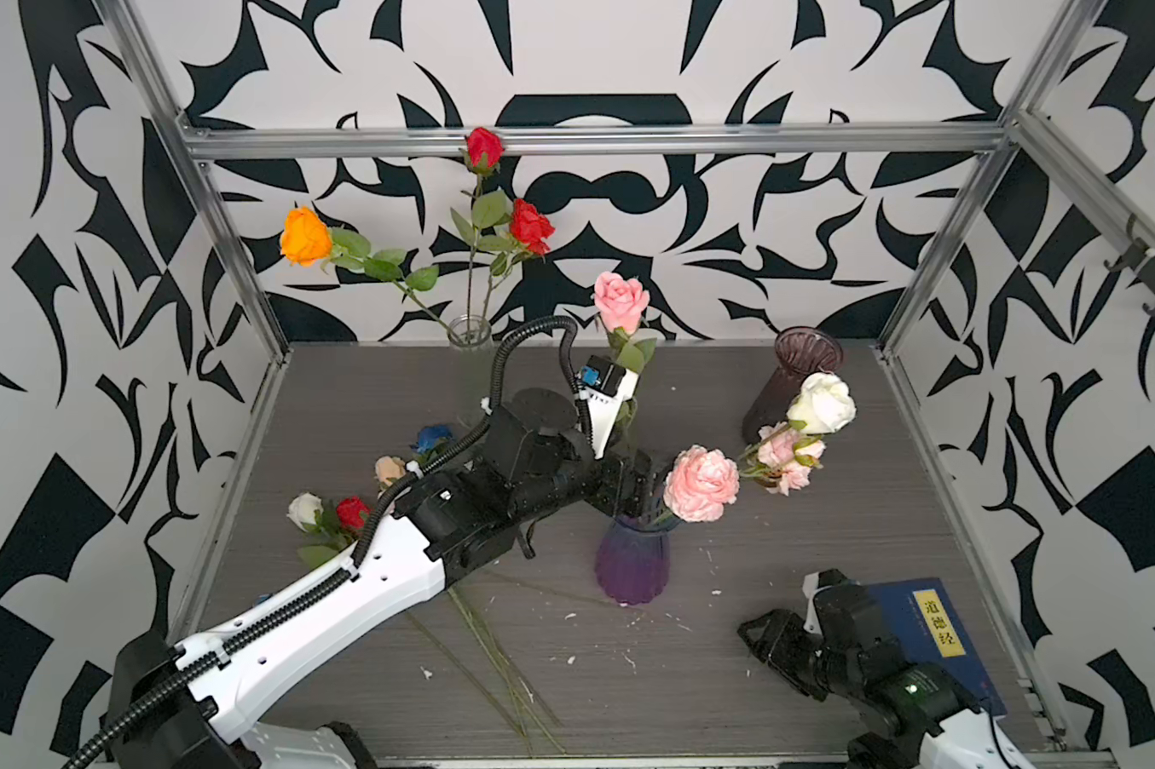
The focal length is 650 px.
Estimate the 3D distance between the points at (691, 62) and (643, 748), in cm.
91.2
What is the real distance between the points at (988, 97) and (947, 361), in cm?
41.7
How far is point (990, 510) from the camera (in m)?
1.015
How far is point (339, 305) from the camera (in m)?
1.208
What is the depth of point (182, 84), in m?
0.910
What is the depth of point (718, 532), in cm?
99.6
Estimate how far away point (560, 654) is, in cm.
87.3
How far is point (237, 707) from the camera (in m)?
0.416
